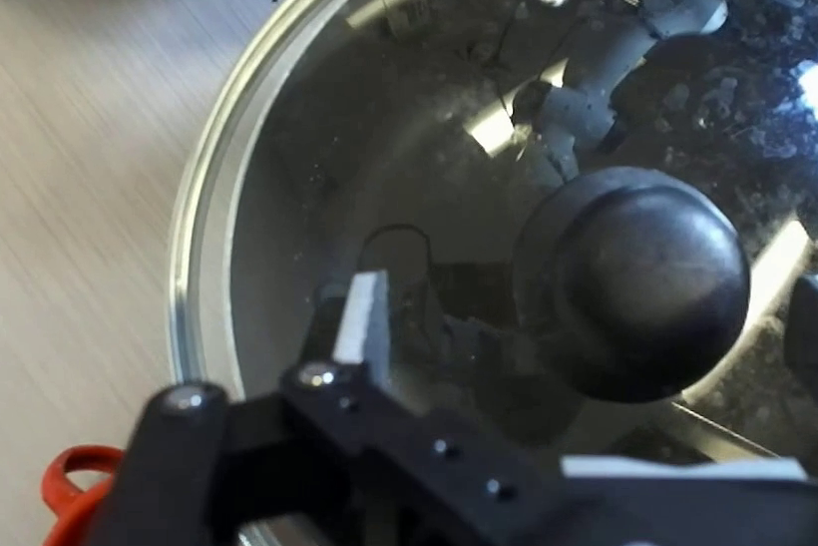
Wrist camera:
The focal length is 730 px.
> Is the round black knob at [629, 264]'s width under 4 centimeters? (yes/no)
no
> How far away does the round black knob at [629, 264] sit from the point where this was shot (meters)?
0.162
